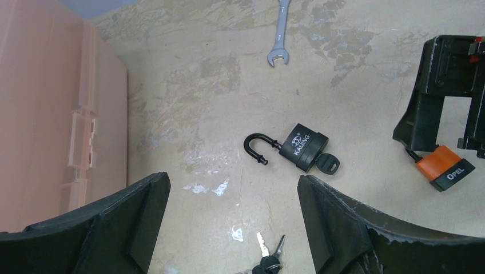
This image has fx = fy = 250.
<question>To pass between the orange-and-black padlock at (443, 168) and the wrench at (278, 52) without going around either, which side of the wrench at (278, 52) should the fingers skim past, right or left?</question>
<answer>Right</answer>
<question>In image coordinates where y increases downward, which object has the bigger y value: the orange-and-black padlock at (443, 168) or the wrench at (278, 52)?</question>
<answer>The orange-and-black padlock</answer>
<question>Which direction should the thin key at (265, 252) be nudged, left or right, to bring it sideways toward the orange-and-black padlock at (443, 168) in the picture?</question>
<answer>Right</answer>
